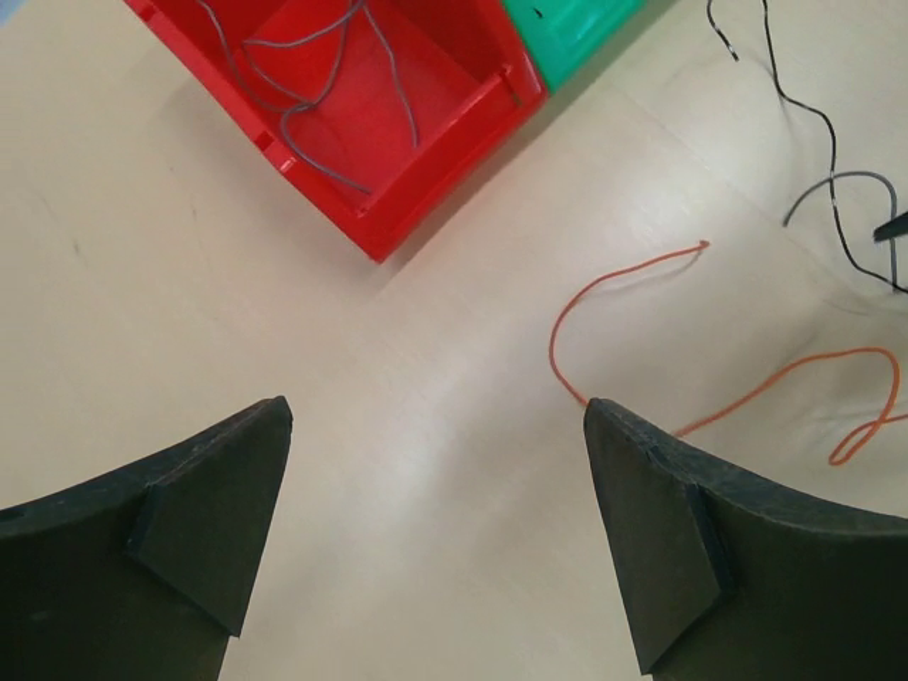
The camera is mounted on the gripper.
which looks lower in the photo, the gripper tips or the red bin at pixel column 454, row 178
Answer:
The gripper tips.
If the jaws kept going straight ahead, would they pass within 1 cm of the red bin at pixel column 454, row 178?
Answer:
No.
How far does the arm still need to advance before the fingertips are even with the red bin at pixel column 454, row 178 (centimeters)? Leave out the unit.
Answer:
15.6
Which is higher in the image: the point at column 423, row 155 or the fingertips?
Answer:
The point at column 423, row 155.
